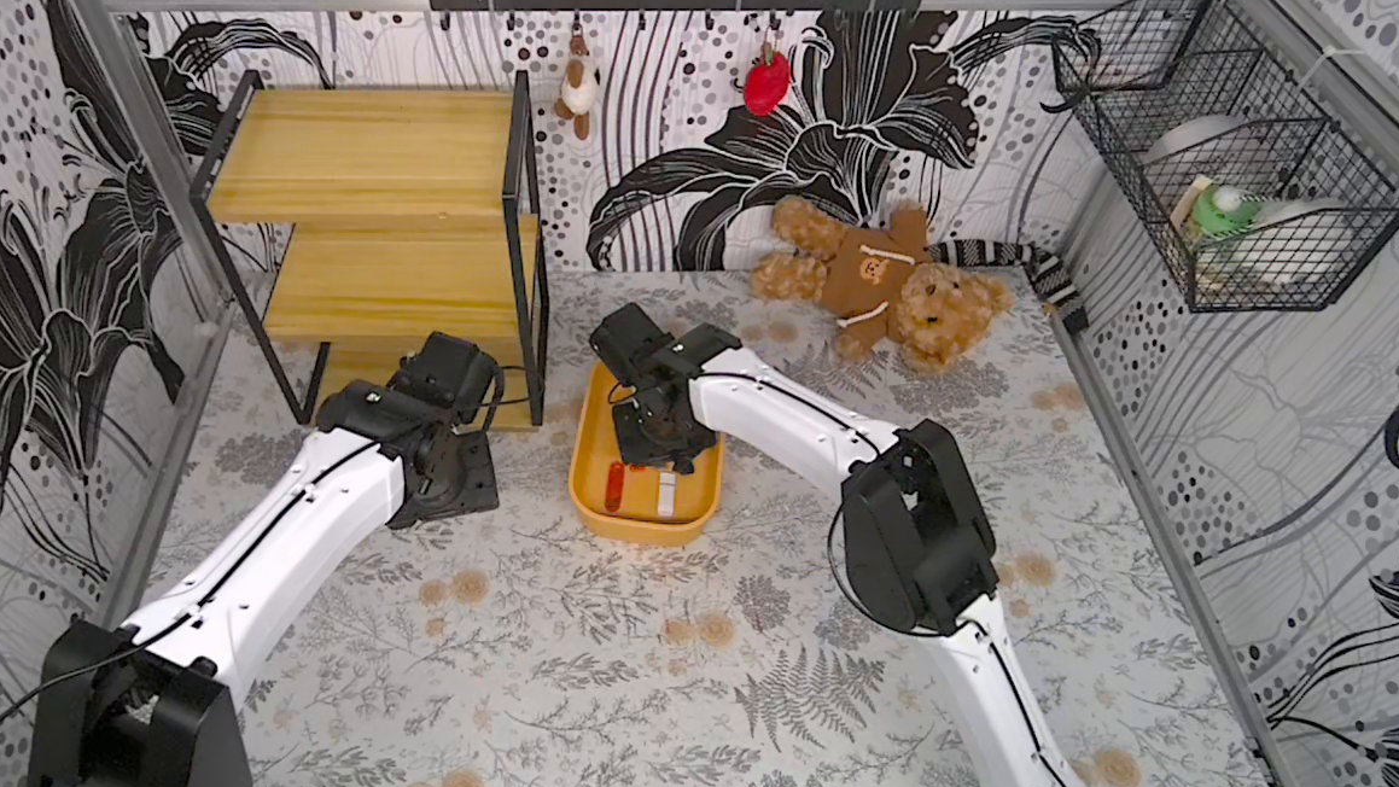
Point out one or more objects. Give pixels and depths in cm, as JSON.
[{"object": "striped plush tail", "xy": [1051, 278], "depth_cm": 122.7}, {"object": "small hanging plush toy", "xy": [576, 99], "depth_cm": 96.0}, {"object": "brown teddy bear", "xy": [880, 283], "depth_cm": 111.7}, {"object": "red hanging strawberry toy", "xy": [765, 83], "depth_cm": 96.1}]
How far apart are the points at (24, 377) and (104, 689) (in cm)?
52.2
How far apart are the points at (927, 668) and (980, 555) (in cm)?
9.4
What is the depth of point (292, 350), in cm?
116.4
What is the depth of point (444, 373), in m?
0.663
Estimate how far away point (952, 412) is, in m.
1.087
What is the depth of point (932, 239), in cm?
123.4
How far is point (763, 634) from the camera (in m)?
0.909
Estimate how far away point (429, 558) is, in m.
0.972
